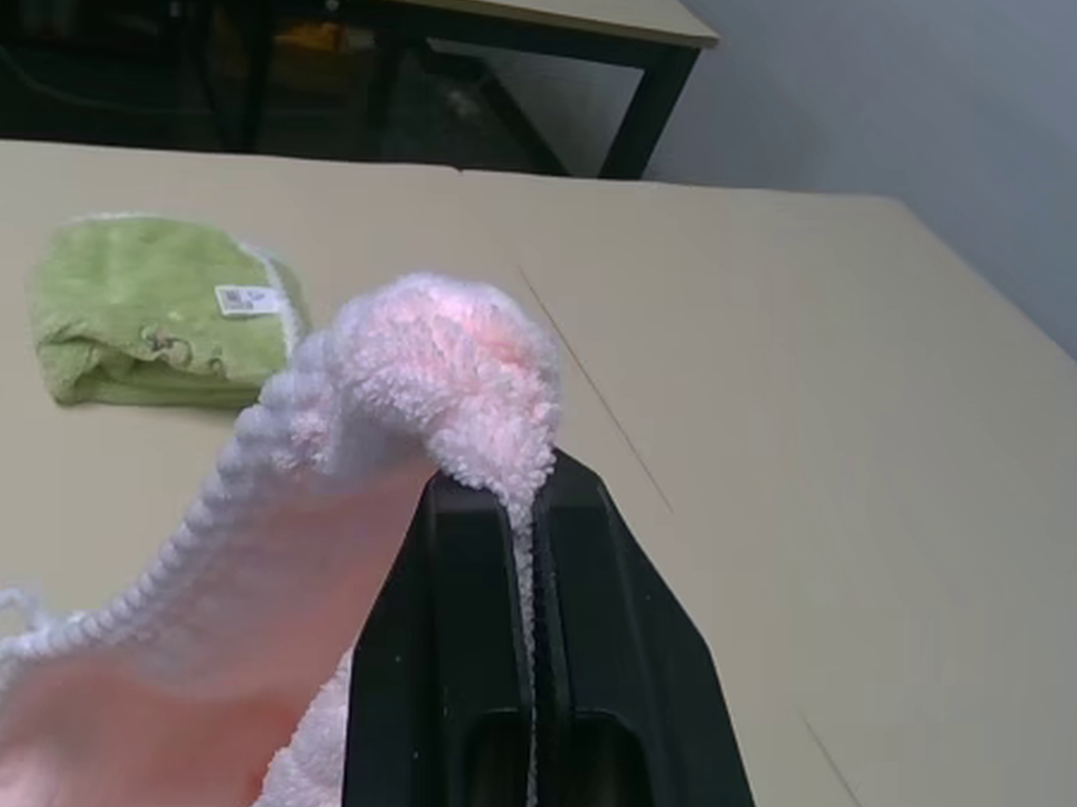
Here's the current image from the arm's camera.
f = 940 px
The towel at <154, 311> measures 6 inches across.
